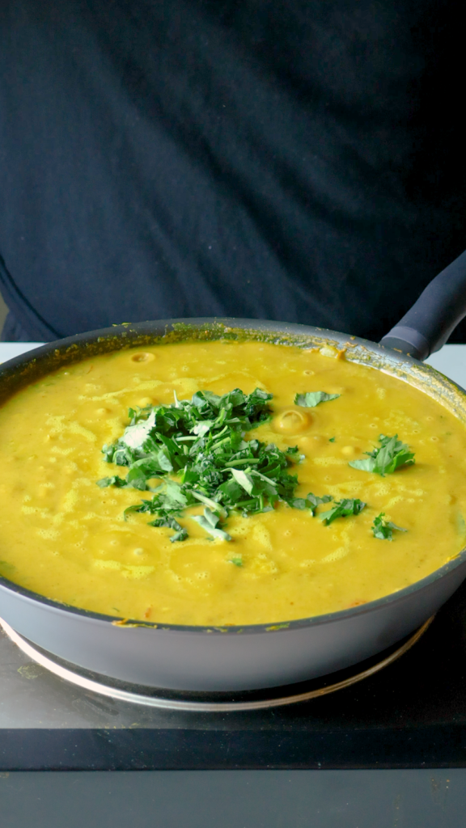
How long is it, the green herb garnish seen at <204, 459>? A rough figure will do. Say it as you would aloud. Eleven centimetres
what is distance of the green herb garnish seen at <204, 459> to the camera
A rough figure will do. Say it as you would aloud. Sixty-five centimetres
